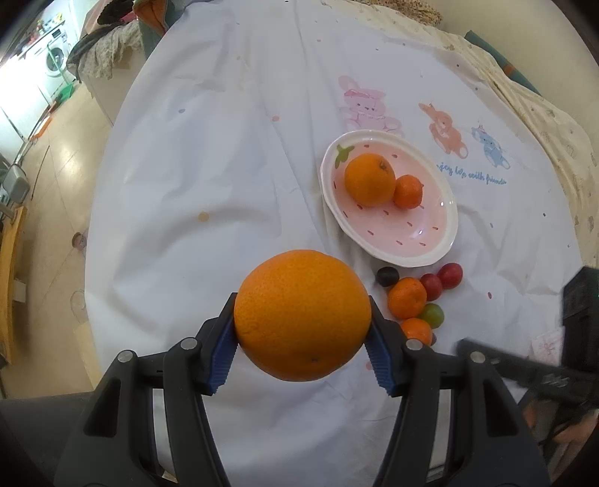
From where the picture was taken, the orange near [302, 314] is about 7.8 cm away.
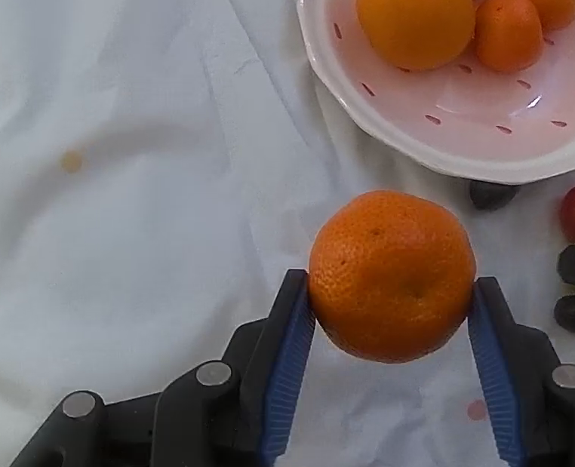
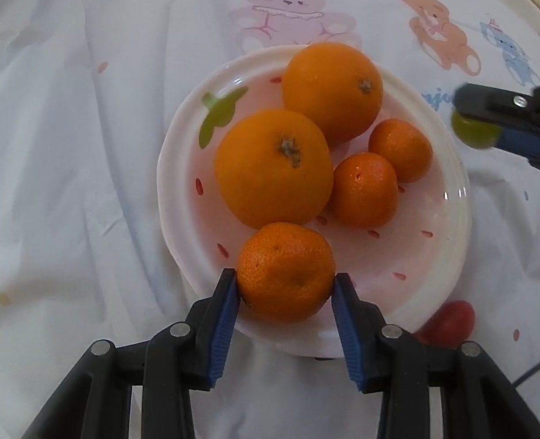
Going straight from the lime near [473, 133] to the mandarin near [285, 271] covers 11.5 cm.
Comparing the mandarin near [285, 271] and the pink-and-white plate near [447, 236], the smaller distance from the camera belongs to the mandarin.
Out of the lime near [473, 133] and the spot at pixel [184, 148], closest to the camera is the lime near [473, 133].
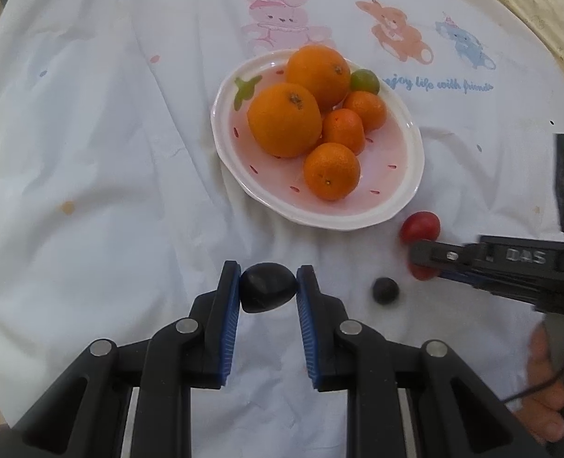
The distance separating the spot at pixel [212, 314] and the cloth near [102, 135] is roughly 19.1 cm.
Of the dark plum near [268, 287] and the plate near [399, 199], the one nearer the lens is the dark plum.
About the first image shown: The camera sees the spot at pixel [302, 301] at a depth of 7.9 cm.
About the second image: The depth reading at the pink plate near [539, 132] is 21.6 cm.
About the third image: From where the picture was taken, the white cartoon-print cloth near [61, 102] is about 13.5 cm away.
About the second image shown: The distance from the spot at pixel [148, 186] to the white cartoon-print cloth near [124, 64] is 6.4 cm.
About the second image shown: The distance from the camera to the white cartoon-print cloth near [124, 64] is 21.2 cm.
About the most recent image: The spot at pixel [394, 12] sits 32.6 cm from the camera.
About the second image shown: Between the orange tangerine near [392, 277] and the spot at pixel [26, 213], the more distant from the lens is the spot at pixel [26, 213].
